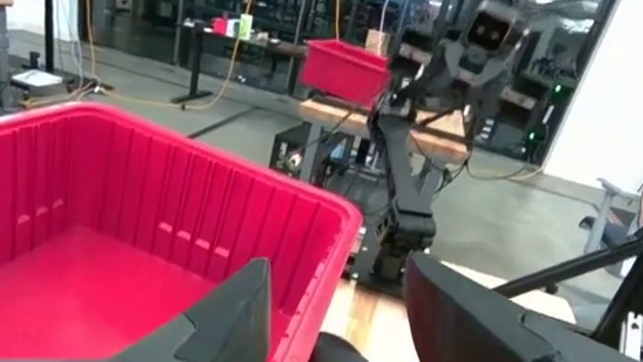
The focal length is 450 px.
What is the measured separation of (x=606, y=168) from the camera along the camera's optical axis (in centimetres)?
497.6

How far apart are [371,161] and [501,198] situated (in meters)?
1.561

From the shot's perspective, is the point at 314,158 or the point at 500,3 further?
the point at 314,158

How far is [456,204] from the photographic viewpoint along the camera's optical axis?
384.6 cm

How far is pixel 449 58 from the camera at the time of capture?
53.9 centimetres

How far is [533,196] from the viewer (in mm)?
4549

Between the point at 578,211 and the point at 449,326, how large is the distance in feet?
16.350

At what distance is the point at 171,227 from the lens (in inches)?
26.16

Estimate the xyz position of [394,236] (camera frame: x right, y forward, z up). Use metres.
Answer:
(0.123, 0.762, -0.094)

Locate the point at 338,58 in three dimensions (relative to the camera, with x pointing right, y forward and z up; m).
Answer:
(0.082, 2.326, 0.628)

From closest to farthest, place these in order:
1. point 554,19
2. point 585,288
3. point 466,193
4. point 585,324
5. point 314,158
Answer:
point 585,324, point 314,158, point 585,288, point 466,193, point 554,19

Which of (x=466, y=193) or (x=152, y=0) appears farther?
(x=152, y=0)

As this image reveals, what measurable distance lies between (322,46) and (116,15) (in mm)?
4160

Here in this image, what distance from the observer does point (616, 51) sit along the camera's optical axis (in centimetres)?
464.1

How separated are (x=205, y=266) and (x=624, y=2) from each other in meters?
5.288

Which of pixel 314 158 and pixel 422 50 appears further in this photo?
pixel 314 158

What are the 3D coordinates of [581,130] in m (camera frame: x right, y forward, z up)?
(2.809, 4.943, 0.546)

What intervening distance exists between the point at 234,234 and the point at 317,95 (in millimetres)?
1772

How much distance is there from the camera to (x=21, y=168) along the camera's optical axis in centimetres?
54.2

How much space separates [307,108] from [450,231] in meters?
1.723

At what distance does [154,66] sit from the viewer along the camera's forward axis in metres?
5.616

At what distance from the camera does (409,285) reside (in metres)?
0.102

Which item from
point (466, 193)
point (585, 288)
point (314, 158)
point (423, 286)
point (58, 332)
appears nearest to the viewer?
point (423, 286)
